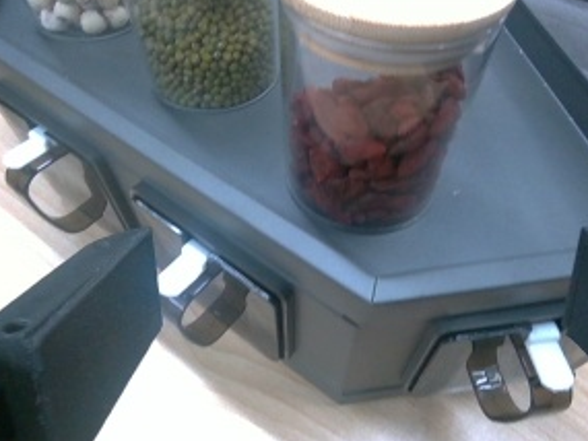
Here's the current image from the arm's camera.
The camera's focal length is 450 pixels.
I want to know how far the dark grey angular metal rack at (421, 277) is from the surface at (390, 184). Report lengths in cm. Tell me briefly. Approximately 3.4 cm.
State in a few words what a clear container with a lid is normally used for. Storing dry food
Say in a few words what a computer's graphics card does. Renders images for display
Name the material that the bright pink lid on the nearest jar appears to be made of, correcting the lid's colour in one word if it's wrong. Beige
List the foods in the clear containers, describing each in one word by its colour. White, green, red
